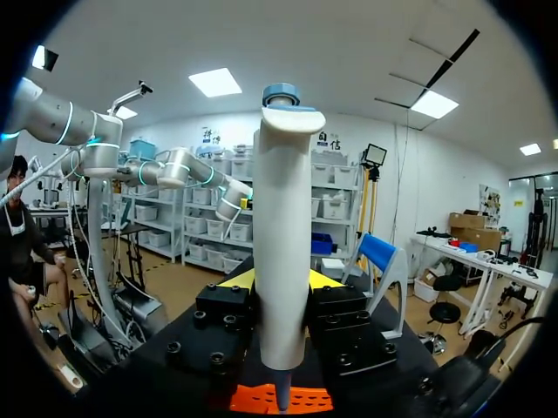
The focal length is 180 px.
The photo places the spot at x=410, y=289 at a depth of 2.0 m.
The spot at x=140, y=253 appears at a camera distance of 2.4 m.
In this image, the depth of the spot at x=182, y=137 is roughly 3.0 m.
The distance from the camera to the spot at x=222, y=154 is 2.4 m.
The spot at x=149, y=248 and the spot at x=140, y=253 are 0.2 m apart.
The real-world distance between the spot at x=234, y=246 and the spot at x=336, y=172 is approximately 1.8 m.
